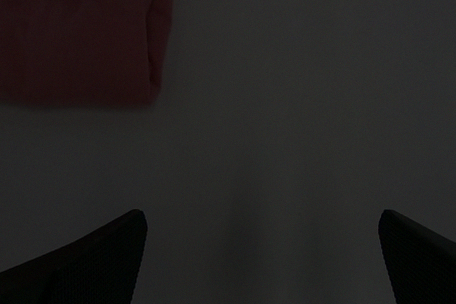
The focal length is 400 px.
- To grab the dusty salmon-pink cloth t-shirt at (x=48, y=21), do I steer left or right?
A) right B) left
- B
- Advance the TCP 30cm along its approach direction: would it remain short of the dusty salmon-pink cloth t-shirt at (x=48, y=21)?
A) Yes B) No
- B
